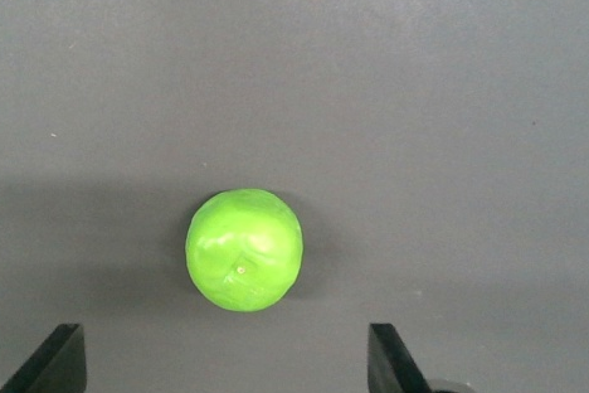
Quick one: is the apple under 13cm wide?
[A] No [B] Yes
B
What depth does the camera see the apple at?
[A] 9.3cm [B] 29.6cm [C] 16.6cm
B
